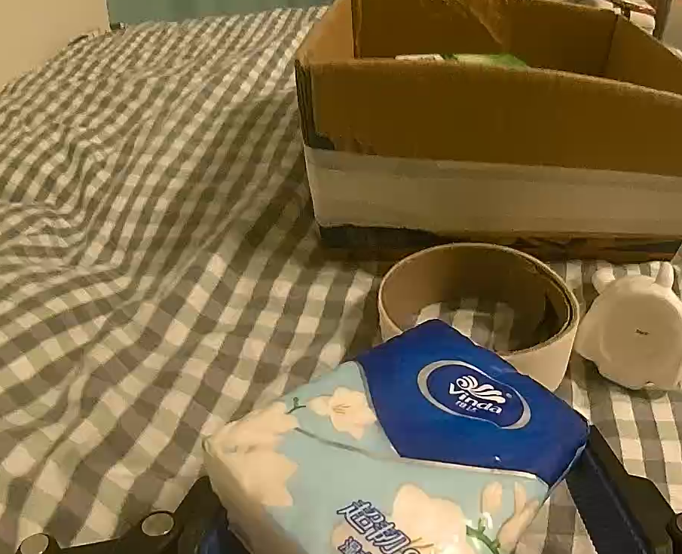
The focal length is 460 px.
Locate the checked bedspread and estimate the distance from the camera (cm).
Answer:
(66,246), 26.6 cm

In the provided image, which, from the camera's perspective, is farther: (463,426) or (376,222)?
(376,222)

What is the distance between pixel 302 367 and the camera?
188 millimetres

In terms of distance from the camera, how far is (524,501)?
0.072m

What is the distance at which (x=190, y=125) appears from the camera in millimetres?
340

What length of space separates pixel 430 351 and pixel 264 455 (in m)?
0.048

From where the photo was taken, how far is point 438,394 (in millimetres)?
92

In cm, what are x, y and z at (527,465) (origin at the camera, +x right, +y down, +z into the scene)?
(3.5, 3.6, 7.8)

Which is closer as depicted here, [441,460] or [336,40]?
[441,460]

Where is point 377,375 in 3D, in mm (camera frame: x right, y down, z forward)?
(7, 21, 95)

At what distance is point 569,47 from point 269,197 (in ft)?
0.845

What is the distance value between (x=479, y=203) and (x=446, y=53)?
0.591 feet

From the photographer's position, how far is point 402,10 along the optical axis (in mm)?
305

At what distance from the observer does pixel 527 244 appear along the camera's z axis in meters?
0.225

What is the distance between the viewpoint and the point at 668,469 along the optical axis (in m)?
0.125

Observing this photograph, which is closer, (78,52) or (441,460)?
(441,460)

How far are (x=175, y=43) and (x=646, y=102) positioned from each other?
0.574 metres

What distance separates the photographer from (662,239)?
0.216 metres
